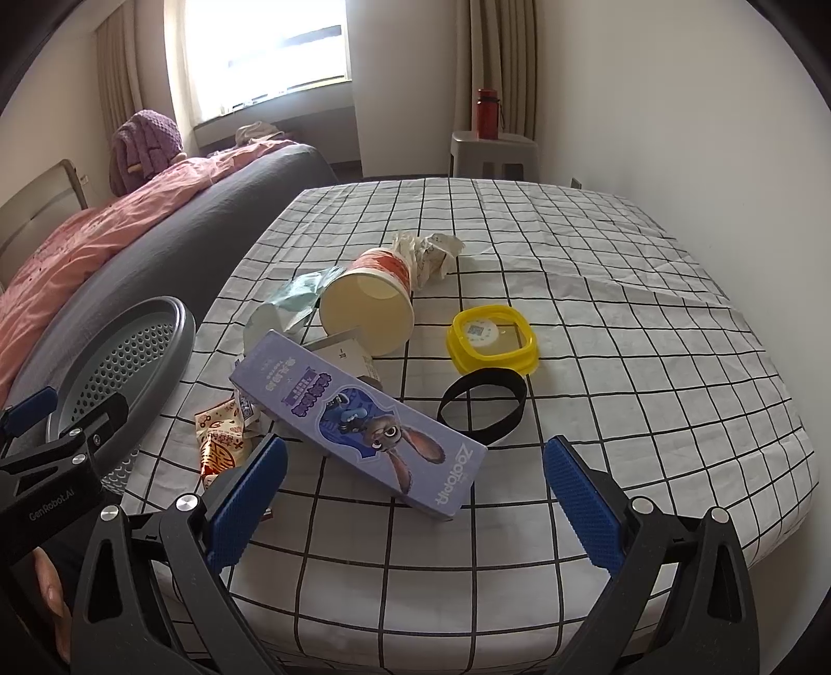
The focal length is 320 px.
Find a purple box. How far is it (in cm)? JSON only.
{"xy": [402, 448], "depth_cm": 15.5}
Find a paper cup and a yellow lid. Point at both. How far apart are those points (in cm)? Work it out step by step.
Paper cup: at (367, 298), depth: about 22.4 cm
Yellow lid: at (492, 336), depth: about 24.7 cm
Difference across the image: about 9.8 cm
Depth difference = 24.7 - 22.4 = 2.3 cm
Total distance = sqrt(difference across the image^2 + depth difference^2) = sqrt(9.8^2 + 2.3^2) = 10.1 cm
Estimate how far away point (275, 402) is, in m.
0.16
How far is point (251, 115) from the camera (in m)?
1.66
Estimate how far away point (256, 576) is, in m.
0.13
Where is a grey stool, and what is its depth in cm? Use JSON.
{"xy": [512, 158], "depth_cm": 85.2}
